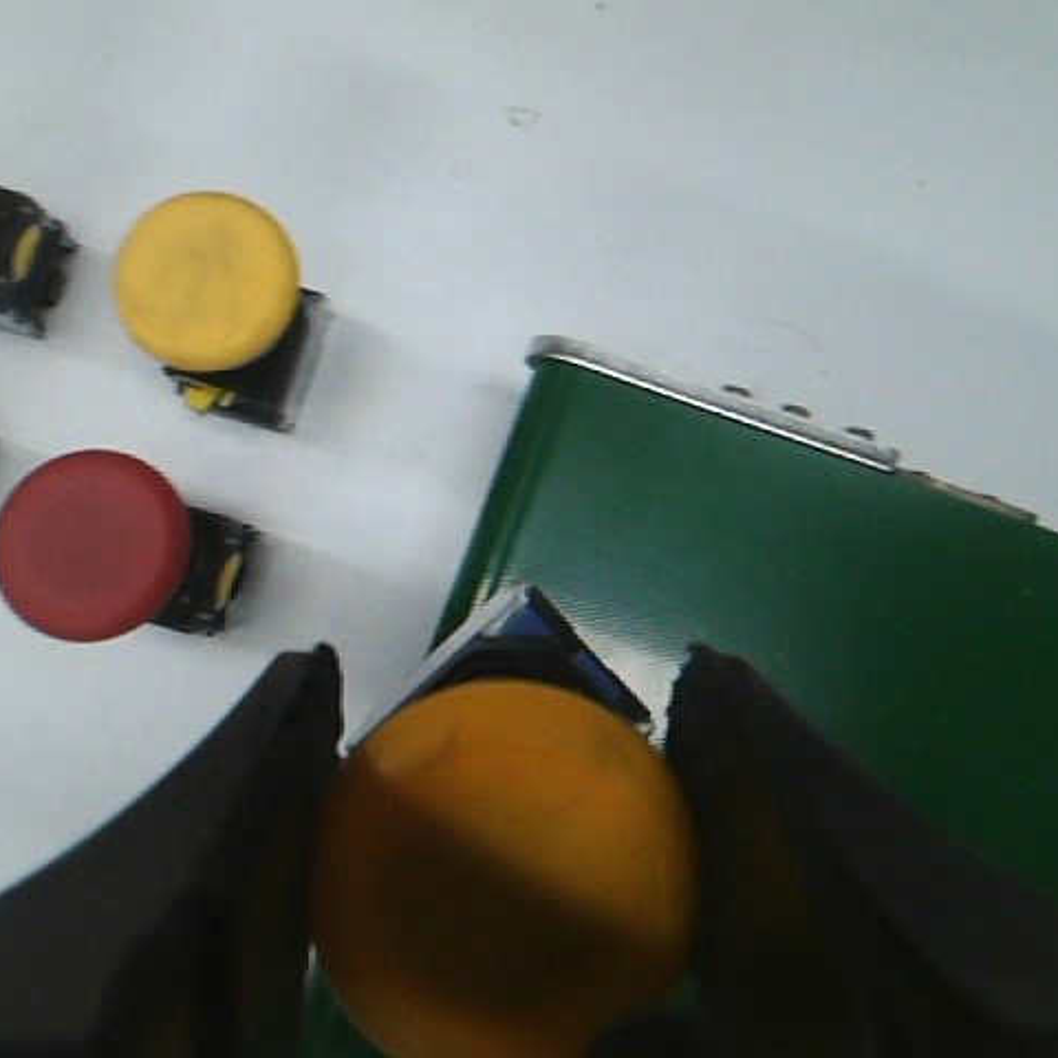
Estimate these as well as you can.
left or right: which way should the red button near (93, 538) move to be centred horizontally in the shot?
right
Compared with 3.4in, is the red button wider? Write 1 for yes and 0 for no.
0
